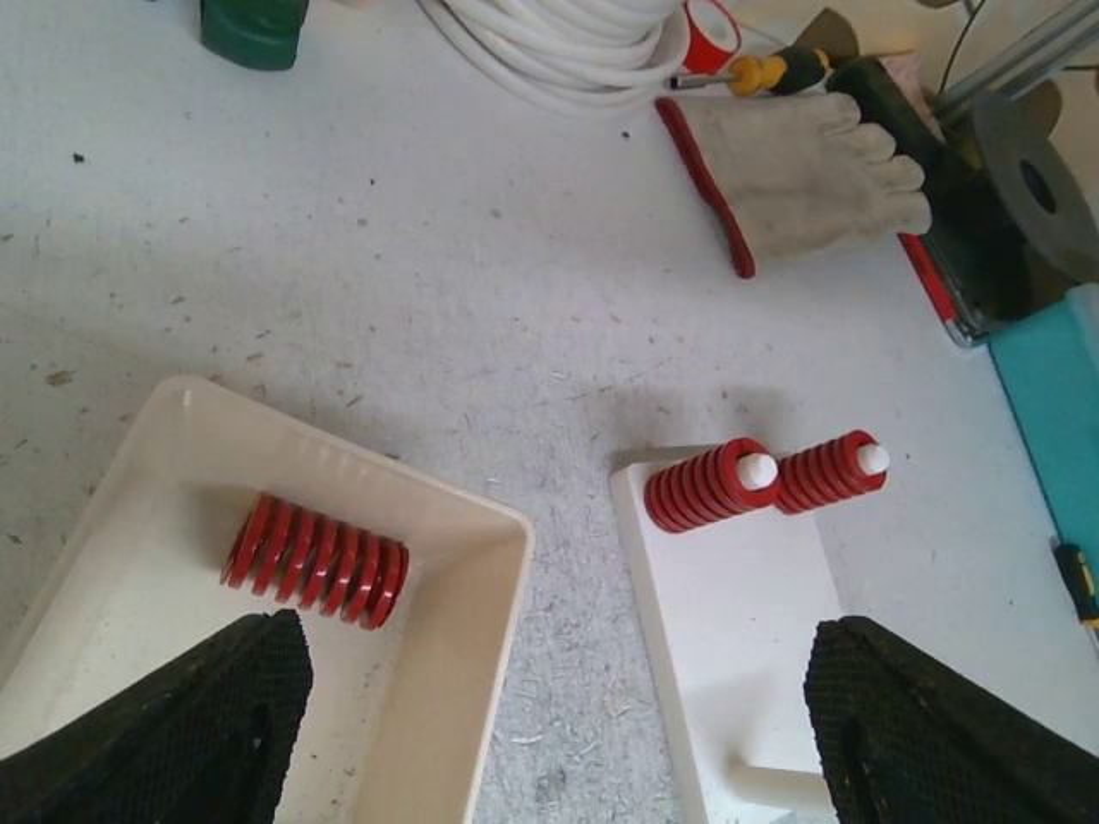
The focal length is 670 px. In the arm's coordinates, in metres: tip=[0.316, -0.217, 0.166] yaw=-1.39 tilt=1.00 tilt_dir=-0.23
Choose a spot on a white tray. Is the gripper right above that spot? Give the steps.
White tray: pixel (402, 702)
Spot straight below the gripper: (315, 698)
Error right in the image: about 0.025 m
Error up in the image: about -0.002 m
Image right, in the arm's axes = (cos(yaw), sin(yaw)) = (cos(-1.39), sin(-1.39)) = (0.180, -0.984)
Image up, in the arm's axes = (-sin(yaw), cos(yaw)) = (0.984, 0.180)
Move = error right * image right + error up * image up = 0.025 * (0.180, -0.984) + (-0.002) * (0.984, 0.180) = (0.003, -0.025) m
Goal = tip + move = (0.316, -0.217) + (0.003, -0.025) = (0.319, -0.242) m
Length of the move = sqrt(0.003^2 + (-0.025)^2) = 0.025 m
Lined up (within 0.02 m)? 0.025 >= 0.02, so no
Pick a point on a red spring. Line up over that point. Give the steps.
Red spring: pixel (321, 558)
Spot straight below the gripper: (315, 698)
Error right in the image: about -0.010 m
Error up in the image: about 0.037 m
Image right, in the arm's axes = (cos(yaw), sin(yaw)) = (cos(-1.39), sin(-1.39)) = (0.180, -0.984)
Image up, in the arm's axes = (-sin(yaw), cos(yaw)) = (0.984, 0.180)
Move = error right * image right + error up * image up = -0.010 * (0.180, -0.984) + 0.037 * (0.984, 0.180) = (0.035, 0.017) m
Goal = tip + move = (0.316, -0.217) + (0.035, 0.017) = (0.351, -0.200) m
Length of the move = sqrt(0.035^2 + 0.017^2) = 0.039 m
Lined up before moving (within 0.02 m)? 0.039 >= 0.02, so no
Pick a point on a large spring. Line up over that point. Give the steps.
Large spring: pixel (845, 467)
Spot straight below the gripper: (315, 698)
Error right in the image: about 0.206 m
Error up in the image: about 0.101 m
Image right, in the arm's axes = (cos(yaw), sin(yaw)) = (cos(-1.39), sin(-1.39)) = (0.180, -0.984)
Image up, in the arm's axes = (-sin(yaw), cos(yaw)) = (0.984, 0.180)
Move = error right * image right + error up * image up = 0.206 * (0.180, -0.984) + 0.101 * (0.984, 0.180) = (0.136, -0.185) m
Goal = tip + move = (0.316, -0.217) + (0.136, -0.185) = (0.452, -0.402) m
Length of the move = sqrt(0.136^2 + (-0.185)^2) = 0.230 m
Lined up before moving (within 0.02 m)? 0.230 >= 0.02, so no
